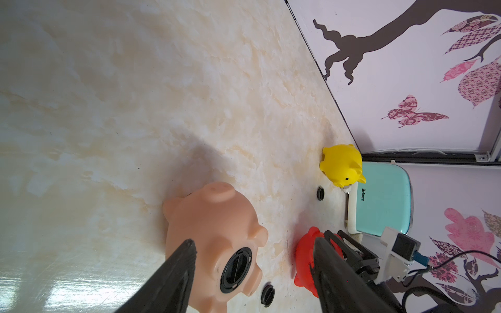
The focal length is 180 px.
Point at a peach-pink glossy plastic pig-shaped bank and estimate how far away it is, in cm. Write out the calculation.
Location: (214, 217)
Endpoints: (192, 192), (239, 292)
Apparent size = sqrt((239 - 192)^2 + (292 - 192)^2) = 110 px
True size: about 11.2 cm
Distance = focal length * true size / apparent size = 180 * 11.2 / 110 = 18.3 cm
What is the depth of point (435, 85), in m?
0.527
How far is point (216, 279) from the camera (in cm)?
15.1
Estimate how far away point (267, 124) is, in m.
0.362
